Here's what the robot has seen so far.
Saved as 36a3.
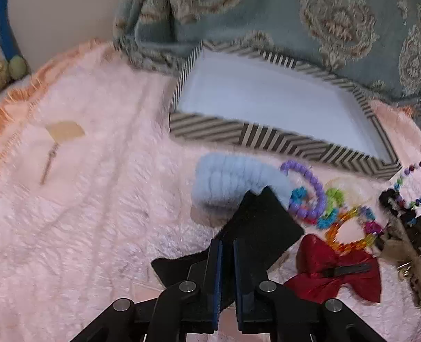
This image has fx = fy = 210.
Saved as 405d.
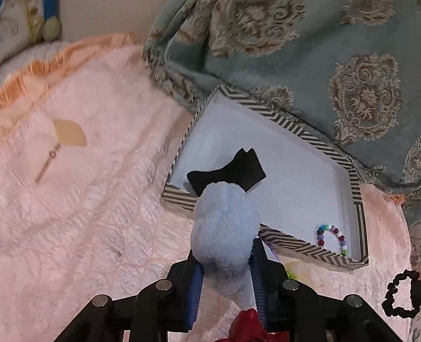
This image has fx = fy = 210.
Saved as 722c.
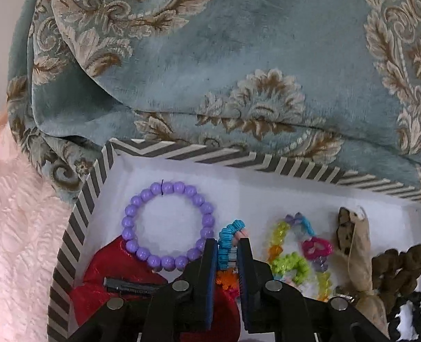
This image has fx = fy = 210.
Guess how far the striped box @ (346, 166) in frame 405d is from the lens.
39.2 centimeters

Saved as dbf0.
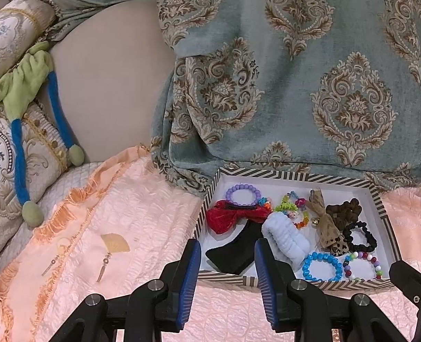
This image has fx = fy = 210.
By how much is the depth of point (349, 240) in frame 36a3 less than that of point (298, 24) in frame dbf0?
16.7 centimeters

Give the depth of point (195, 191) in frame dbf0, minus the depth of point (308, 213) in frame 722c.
28.4 centimeters

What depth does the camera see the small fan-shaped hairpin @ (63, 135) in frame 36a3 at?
22.5 centimeters

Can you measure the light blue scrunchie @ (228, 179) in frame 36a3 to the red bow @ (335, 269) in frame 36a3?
11.1 centimeters

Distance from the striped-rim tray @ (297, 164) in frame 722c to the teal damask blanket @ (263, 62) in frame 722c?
8.6 centimeters

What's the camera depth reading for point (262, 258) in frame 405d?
9.3 centimeters

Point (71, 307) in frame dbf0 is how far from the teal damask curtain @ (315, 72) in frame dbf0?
63.1 centimeters

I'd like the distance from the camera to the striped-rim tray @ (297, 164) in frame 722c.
14.3 centimeters

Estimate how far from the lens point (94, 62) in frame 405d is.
32.1 centimeters

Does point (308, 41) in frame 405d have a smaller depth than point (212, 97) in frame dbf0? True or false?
True

